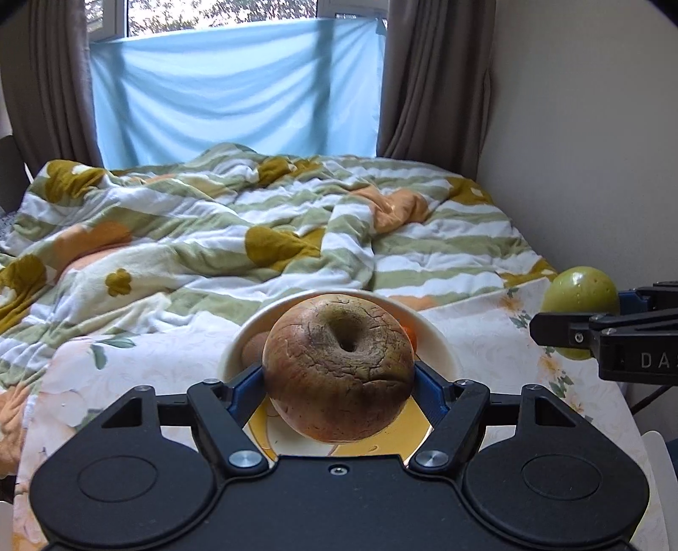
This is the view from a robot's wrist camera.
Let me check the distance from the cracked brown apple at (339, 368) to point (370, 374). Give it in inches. 0.4 inches
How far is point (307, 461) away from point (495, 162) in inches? 51.4 inches
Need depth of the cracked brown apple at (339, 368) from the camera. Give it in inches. 4.2 inches
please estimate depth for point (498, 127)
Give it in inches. 39.1 inches
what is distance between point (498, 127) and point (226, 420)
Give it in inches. 52.0 inches
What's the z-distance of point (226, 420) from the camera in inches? 3.0 inches
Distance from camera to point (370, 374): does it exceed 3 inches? yes
